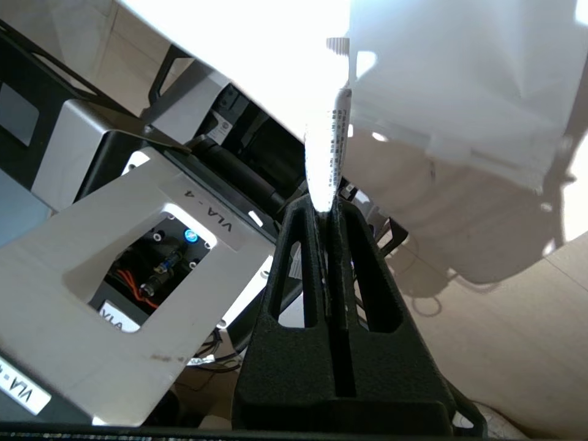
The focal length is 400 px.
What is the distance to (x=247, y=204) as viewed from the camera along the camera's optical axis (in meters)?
0.454

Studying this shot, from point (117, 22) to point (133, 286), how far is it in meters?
0.903

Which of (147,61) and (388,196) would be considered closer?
(388,196)

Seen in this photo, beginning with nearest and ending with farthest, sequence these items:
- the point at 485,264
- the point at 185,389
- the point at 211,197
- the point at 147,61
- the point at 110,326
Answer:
the point at 485,264, the point at 110,326, the point at 211,197, the point at 147,61, the point at 185,389

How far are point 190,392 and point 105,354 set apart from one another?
154.9cm

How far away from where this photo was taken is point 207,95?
0.774 metres

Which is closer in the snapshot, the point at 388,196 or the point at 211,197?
the point at 388,196

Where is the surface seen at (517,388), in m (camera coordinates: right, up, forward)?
(0.646, -0.484, 1.144)

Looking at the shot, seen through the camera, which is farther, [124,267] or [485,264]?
[124,267]

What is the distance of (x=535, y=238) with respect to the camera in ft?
0.625

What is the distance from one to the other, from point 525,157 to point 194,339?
23.8 cm

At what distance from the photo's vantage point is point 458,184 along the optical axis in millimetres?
191

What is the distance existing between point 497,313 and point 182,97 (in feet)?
3.128

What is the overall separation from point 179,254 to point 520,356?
3.410ft

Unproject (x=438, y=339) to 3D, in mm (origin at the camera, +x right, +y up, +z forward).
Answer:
(424, -350, 1165)

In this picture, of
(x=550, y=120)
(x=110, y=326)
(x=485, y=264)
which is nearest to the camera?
(x=550, y=120)

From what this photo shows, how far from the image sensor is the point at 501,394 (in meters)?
1.171

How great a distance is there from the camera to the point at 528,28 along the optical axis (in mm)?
154

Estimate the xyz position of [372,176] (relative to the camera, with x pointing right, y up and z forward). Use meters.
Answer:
(0.041, 0.023, 0.206)

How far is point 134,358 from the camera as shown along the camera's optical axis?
252 mm

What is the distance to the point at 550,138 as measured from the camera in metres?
0.169

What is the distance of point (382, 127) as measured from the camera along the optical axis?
0.189m

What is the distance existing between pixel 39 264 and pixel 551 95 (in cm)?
29.8
